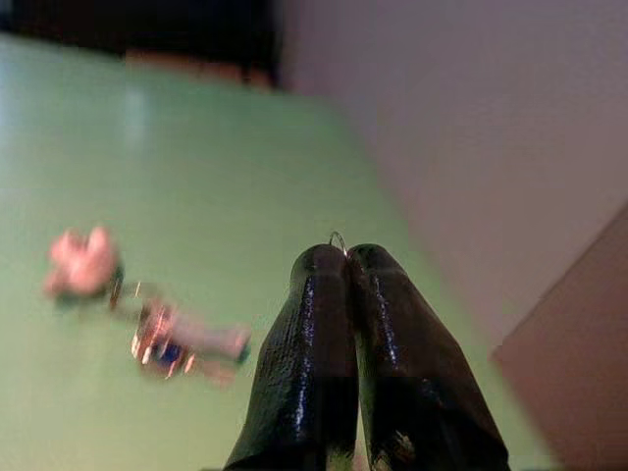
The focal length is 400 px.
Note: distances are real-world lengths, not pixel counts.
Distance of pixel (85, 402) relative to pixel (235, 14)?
about 0.910 m

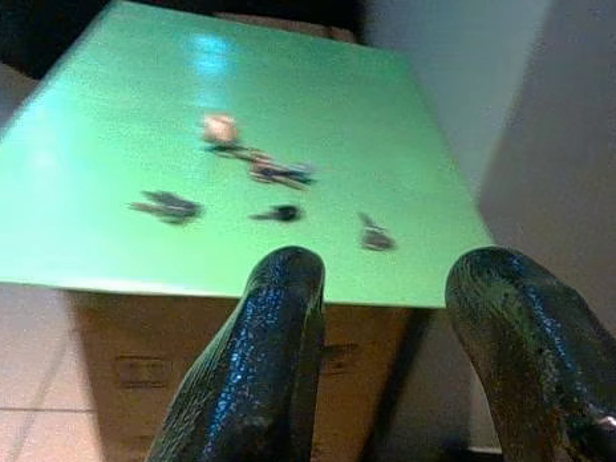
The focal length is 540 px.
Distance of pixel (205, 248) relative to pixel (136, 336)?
about 0.124 m

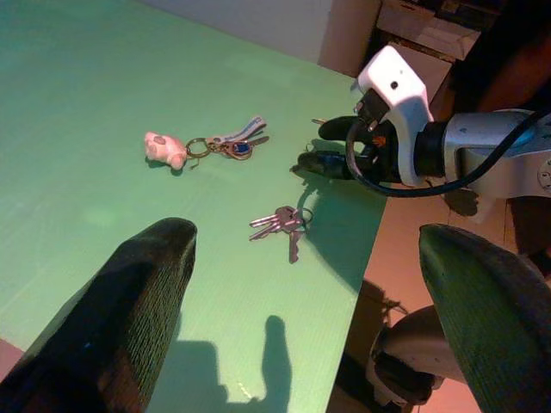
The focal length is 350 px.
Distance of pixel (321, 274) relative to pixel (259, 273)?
about 0.054 m

